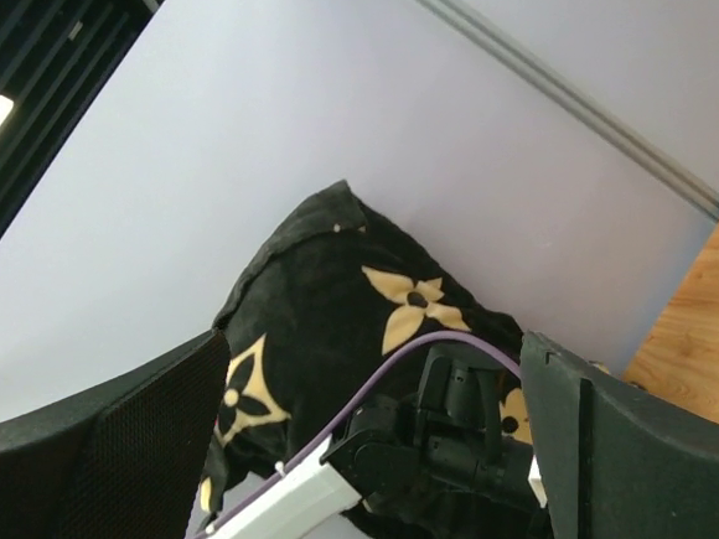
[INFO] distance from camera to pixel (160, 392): 0.108m
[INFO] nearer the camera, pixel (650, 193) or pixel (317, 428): pixel (317, 428)
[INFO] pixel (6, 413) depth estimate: 0.825m
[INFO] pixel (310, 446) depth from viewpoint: 0.509m
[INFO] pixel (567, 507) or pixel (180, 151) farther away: pixel (180, 151)
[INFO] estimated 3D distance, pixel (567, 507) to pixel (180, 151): 0.826m
